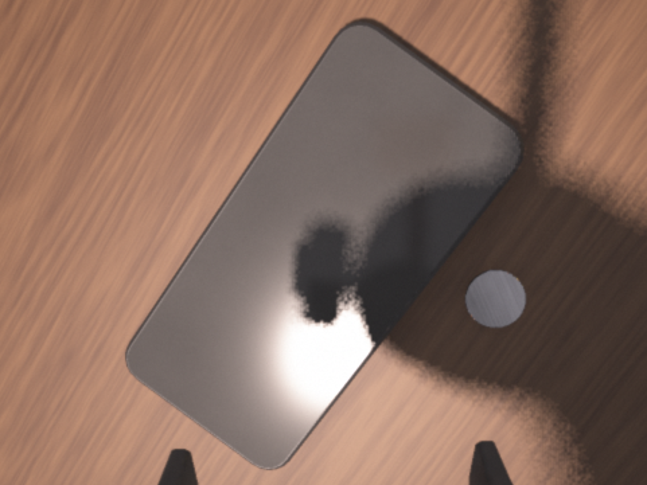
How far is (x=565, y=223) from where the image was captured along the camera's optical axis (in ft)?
0.624

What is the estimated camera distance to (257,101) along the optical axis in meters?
0.200

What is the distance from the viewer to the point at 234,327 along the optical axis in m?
0.207

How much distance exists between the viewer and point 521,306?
0.641ft

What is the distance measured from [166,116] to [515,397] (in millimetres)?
165

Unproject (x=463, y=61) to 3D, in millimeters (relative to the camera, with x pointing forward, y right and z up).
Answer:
(187, 48, 62)

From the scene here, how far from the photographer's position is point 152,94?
0.676ft

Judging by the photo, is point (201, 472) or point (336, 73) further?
point (201, 472)

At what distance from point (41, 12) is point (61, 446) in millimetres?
171

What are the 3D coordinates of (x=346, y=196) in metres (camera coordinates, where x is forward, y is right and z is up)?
(0.192, 0.008, 0.016)

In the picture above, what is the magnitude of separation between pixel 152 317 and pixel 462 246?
117 millimetres

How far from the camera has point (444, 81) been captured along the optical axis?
7.13 inches

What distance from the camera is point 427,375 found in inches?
8.15

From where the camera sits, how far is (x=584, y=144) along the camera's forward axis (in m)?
0.185

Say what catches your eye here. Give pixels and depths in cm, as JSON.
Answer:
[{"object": "coin", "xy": [495, 298], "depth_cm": 19.6}, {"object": "phone", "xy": [323, 245], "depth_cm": 19.7}]

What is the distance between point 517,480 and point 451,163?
12.2cm
